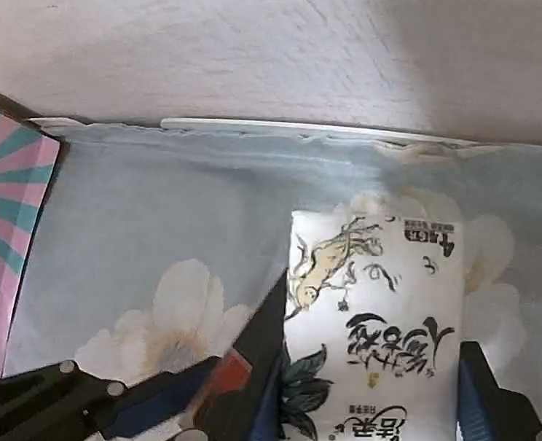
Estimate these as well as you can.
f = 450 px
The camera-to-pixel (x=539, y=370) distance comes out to 129mm.
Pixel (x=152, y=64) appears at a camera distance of 177mm.
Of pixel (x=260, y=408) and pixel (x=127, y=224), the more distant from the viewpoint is pixel (x=127, y=224).
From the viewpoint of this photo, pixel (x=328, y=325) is 100mm away.
